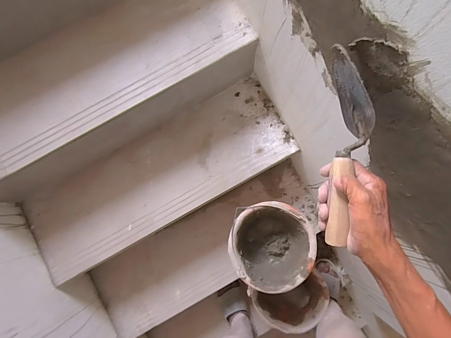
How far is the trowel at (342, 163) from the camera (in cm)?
36.2
